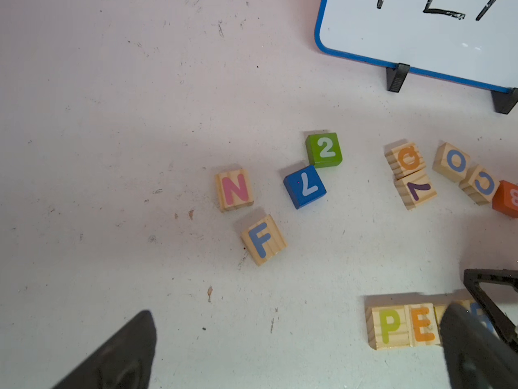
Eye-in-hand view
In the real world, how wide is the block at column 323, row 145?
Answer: 3.3cm
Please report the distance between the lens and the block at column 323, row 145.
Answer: 26.9cm
